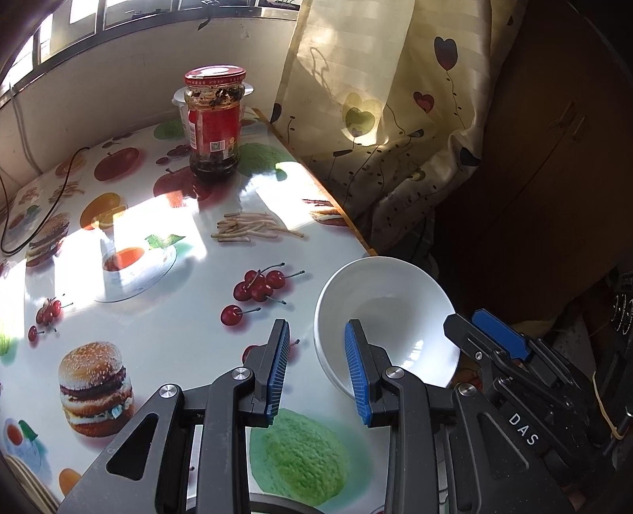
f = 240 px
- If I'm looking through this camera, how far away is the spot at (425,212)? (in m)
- About 0.434m from the camera.
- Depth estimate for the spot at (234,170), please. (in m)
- That's 0.274m.
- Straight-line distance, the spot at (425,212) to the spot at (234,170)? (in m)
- Just about 0.355m.
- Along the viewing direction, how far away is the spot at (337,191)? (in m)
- About 0.432m.
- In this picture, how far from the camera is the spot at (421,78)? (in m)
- 0.328m or so.
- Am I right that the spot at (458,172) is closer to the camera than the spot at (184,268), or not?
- no
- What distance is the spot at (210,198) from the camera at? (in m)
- 0.250m or so.
